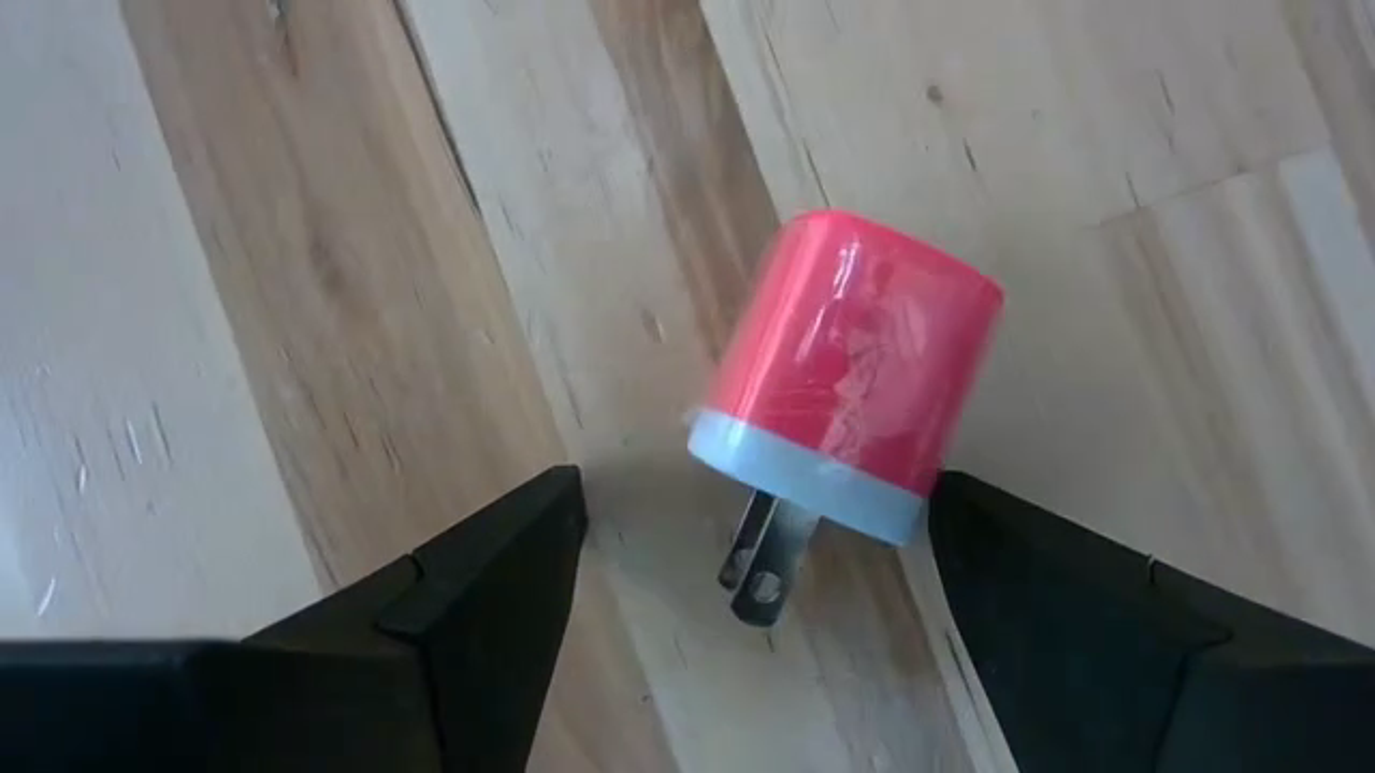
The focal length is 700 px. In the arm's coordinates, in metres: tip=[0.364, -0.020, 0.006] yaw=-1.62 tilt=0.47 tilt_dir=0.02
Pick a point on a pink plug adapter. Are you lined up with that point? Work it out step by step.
Pink plug adapter: at (845, 387)
Spot straight below the gripper: (755, 514)
Gap right in the picture ≈ 0.008 m
Gap up in the picture ≈ 0.014 m
Picture right, in the arm's axes = (cos(yaw), sin(yaw)) = (cos(-1.62), sin(-1.62)) = (-0.049, -0.999)
Picture up, in the arm's axes = (-sin(yaw), cos(yaw)) = (0.999, -0.049)
Move = gap right × picture right + gap up × picture up = 0.008 × (-0.049, -0.999) + 0.014 × (0.999, -0.049) = (0.014, -0.009) m
Target = tip + move = (0.364, -0.020) + (0.014, -0.009) = (0.378, -0.029) m
Distance to move = √(0.014² + (-0.009)²) = 0.017 m
Lined up (within 0.02 m)? 0.017 < 0.02, so yes
